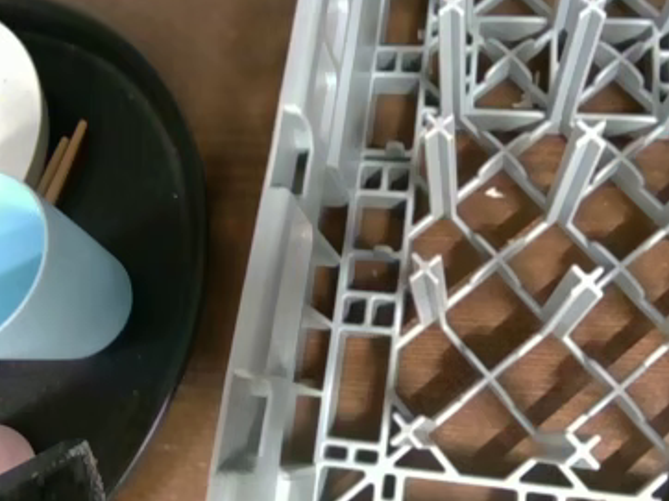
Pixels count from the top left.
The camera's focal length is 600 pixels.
- remaining TCP advance to the black tray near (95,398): 17.0 centimeters
- gripper lateral delta to the black tray: 14.3 centimeters left
- lateral correction for the light blue cup: Left
- the light blue cup depth along approach from the gripper tips: 17.9 centimeters
